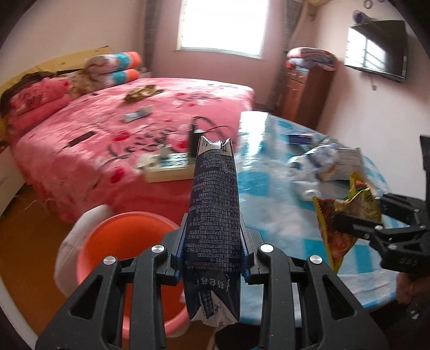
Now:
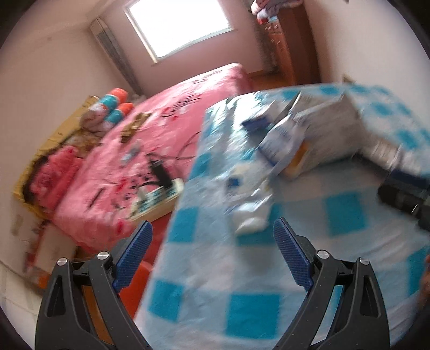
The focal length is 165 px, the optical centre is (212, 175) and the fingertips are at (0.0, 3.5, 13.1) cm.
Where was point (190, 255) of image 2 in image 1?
[267, 206]
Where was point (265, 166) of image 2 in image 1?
[312, 165]
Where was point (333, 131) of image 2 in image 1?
[348, 164]
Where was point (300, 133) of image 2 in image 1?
[337, 157]
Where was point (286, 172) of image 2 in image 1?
[321, 175]
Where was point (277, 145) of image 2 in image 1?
[322, 157]
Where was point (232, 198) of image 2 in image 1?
[295, 176]
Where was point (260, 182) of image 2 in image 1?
[311, 173]
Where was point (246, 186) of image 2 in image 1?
[304, 171]
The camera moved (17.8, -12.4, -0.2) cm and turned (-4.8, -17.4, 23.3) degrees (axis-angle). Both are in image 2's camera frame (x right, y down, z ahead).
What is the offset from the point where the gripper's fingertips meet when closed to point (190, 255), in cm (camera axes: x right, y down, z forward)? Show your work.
In image 1: (267, 206)
Lens distortion: small
Without the rotation = (267, 206) rotated by (4.8, 17.4, -23.3) degrees = (336, 157)
Disparity in x = 336 − 190 = 146 px
Pixels from centre = 336 − 212 = 124 px
Depth = (focal length × move right − pixels from centre × move ahead) ÷ disparity = (165 × 17.8 − 124 × (-0.2)) ÷ 146 = (2937 − (-24.8)) ÷ 146 = 2961.8 ÷ 146 = 20.3 cm
Right of the camera ≈ -3.0 cm
Down from the camera ≈ 10.7 cm
From the fingertips = (right, down, depth) − fingertips = (-3.0, 10.7, 20.3) − (0.0, 3.5, 13.1) = (-3.0, 7.2, 7.2) cm
Between the fingers? no
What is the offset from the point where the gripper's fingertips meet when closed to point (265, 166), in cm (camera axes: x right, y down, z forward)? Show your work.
In image 1: (312, 165)
Lens distortion: too large to triangulate
Estimated depth ≈ 22.1 cm
Right of the camera ≈ 7.3 cm
Down from the camera ≈ -1.4 cm
From the fingertips = (right, down, depth) − fingertips = (7.3, -1.4, 22.1) − (0.0, 3.5, 13.1) = (7.3, -4.9, 9.0) cm
Between the fingers? no
